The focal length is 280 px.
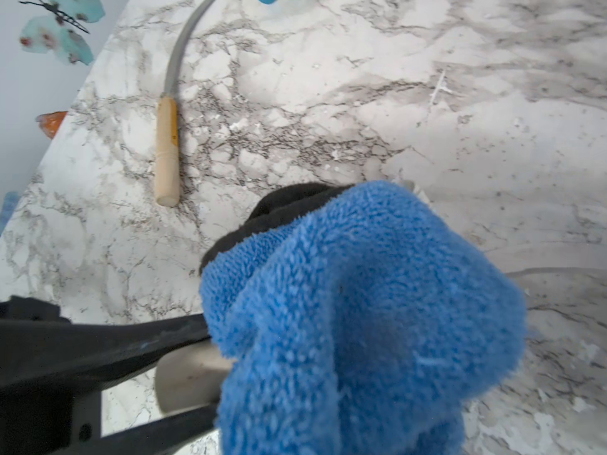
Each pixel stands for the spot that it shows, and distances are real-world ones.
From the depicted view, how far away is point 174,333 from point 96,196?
330 millimetres

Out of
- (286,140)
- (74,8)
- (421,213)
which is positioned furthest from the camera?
(74,8)

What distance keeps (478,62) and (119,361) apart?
0.283 metres

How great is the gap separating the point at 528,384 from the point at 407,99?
0.634 feet

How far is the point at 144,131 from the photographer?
0.341m

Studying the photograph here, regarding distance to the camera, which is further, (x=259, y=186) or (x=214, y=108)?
(x=214, y=108)

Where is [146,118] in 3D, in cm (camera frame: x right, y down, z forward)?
(-20.2, -13.2, 34.6)

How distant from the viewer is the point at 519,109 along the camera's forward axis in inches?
7.84

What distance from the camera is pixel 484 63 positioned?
0.215 metres

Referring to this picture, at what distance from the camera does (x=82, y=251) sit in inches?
12.90

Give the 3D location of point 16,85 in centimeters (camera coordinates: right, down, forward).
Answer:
(-45.0, -20.7, 40.6)

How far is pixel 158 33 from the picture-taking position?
0.384 metres

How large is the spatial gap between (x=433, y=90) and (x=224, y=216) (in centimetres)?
20.4

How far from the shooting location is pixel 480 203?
0.193 metres

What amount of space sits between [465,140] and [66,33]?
0.607m

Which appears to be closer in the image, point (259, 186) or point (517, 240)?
point (517, 240)

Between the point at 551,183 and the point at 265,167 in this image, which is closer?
the point at 551,183

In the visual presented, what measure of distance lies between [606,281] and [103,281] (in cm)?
41.7

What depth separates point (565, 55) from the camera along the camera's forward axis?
0.198 metres

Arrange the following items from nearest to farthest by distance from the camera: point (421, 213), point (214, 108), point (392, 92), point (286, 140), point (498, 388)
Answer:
1. point (421, 213)
2. point (498, 388)
3. point (392, 92)
4. point (286, 140)
5. point (214, 108)

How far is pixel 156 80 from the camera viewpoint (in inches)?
14.10

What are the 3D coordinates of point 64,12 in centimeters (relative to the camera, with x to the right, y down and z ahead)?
(-38.6, -32.4, 42.2)

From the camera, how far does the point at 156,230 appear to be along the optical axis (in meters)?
0.293
